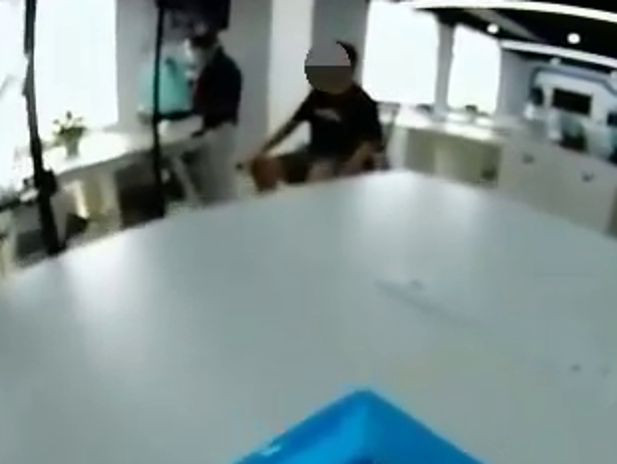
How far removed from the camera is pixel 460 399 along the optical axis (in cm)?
29.6

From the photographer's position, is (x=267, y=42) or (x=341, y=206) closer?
(x=341, y=206)

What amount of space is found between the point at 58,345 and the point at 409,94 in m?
5.375

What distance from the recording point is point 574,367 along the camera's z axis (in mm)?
328

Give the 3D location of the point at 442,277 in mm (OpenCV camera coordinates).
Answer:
(167, 54, 508)

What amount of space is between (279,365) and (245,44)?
4304 millimetres

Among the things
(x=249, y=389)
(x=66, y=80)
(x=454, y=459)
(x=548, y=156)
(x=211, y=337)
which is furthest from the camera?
(x=66, y=80)

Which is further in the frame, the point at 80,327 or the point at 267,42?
the point at 267,42

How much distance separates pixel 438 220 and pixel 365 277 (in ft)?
0.962

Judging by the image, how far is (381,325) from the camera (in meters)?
0.401

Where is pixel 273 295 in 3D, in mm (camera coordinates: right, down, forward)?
(-39, 70, 465)

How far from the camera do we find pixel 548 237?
0.686m

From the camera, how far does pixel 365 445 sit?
232mm

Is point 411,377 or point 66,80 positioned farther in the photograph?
point 66,80

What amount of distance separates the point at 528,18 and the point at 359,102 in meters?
4.026

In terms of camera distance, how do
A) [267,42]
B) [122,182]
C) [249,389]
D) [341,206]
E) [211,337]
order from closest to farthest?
[249,389]
[211,337]
[341,206]
[122,182]
[267,42]

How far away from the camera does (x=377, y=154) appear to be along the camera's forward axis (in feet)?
7.472

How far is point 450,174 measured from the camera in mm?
3349

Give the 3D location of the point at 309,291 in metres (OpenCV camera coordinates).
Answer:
(0.001, 0.067, 0.469)

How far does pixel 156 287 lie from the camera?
0.494 m

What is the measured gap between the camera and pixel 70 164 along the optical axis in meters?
1.953

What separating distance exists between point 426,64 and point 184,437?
571.5 centimetres

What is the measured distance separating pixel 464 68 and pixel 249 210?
5.698 meters
